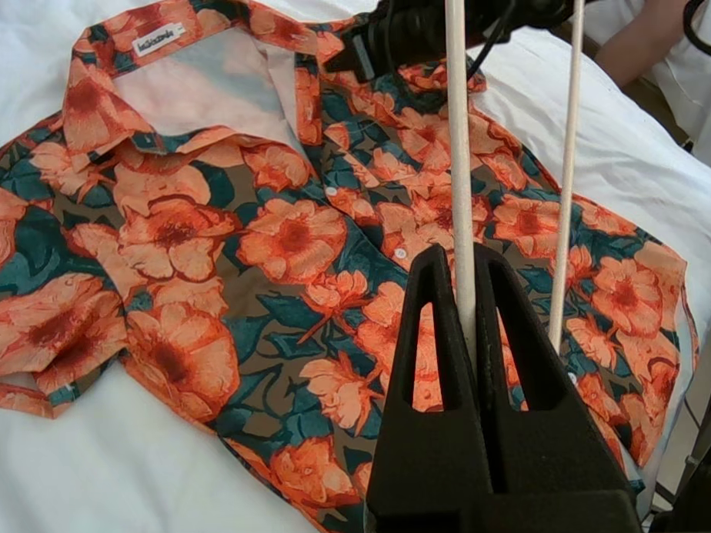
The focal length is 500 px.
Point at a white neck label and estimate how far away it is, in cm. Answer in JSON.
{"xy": [169, 33], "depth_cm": 54.1}
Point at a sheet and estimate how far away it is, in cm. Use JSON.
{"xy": [101, 475], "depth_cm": 34.2}
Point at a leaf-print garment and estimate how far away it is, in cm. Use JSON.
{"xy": [183, 237], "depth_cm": 44.7}
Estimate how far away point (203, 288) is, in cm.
42.7
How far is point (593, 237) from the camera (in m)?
0.597
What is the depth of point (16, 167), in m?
0.436
